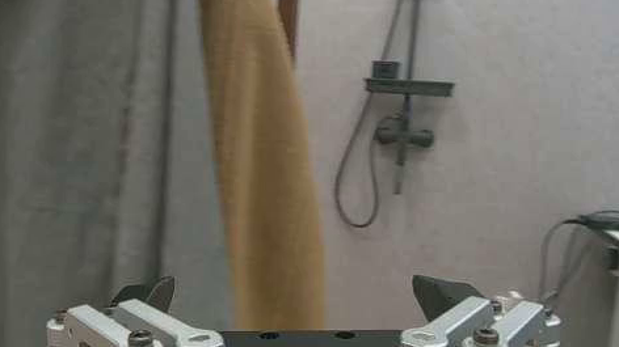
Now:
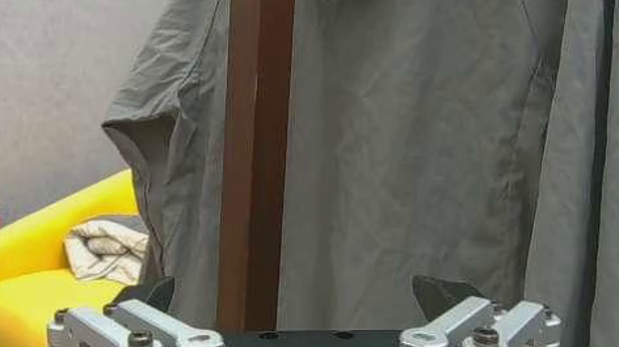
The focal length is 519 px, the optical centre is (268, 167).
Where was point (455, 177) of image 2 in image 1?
[93, 142]
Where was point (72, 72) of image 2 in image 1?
out of view
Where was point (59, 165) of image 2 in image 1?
out of view
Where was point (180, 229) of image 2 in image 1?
out of view
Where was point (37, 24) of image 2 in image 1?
out of view
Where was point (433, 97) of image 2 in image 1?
[72, 74]
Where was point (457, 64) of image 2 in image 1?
[88, 46]
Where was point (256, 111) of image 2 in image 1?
out of view
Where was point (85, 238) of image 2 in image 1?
out of view
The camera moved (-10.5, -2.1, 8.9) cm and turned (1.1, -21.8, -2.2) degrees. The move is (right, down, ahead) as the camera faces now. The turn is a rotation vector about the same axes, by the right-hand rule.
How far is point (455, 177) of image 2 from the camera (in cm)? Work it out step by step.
Match in image 1: (93, 142)
Lens distortion: small
Without the rotation = (93, 142) rotated by (-1.1, 21.8, 2.2) degrees = (298, 150)
Disparity in x = 298 − 455 = -157 px
Pixels from centre = 298 − 268 = 30 px
Depth = (focal length × move right − pixels from centre × move ahead) / disparity = (519 × (-10.5) − 30 × 8.9) / (-157) = (-5449.5 − 267) / (-157) = -5716.5 / (-157) = 36.4 cm
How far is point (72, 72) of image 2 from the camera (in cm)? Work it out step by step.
Match in image 1: out of view, so can't triangulate
Depth ≈ 208.0 cm
